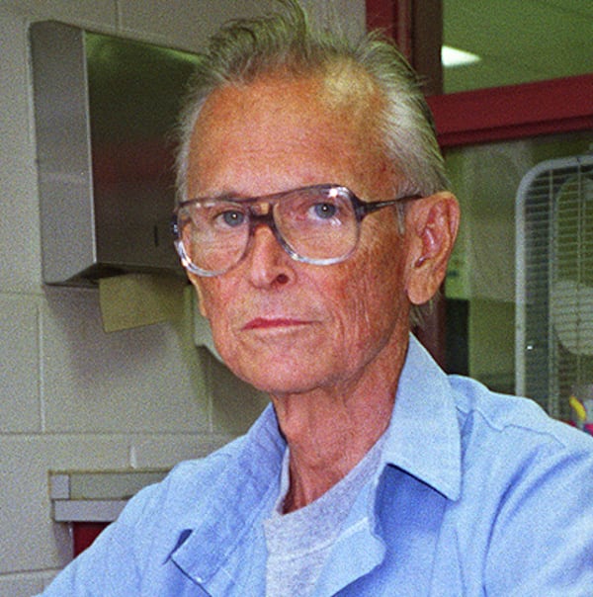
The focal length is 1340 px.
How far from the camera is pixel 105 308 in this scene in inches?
101

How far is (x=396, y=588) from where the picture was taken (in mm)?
1158

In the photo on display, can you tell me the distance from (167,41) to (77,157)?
40cm

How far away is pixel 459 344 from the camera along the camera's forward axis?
2652 mm

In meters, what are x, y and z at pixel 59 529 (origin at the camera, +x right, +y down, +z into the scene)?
(-0.44, 0.42, 2.47)

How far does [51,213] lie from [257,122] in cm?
124

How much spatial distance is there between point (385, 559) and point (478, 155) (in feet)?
5.03

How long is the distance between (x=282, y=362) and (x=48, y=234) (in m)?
1.30

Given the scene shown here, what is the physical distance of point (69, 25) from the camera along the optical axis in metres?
2.46

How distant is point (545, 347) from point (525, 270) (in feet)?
0.49

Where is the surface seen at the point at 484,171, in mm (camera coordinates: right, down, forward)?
(362, -244, 2580)

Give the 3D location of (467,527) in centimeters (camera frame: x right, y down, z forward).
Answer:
(15, 20, 115)

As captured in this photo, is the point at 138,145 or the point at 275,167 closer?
the point at 275,167

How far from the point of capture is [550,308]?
2.47 metres

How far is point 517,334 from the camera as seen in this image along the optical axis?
98.5 inches

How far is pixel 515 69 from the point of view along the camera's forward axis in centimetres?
254

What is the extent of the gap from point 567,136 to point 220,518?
4.45 ft

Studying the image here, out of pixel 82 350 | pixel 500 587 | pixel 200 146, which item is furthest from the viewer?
pixel 82 350

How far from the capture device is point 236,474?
4.62 feet

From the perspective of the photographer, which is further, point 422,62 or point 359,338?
point 422,62

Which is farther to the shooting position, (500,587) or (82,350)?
(82,350)

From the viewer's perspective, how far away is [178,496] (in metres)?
1.44

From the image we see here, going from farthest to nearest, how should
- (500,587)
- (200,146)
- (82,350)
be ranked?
(82,350), (200,146), (500,587)
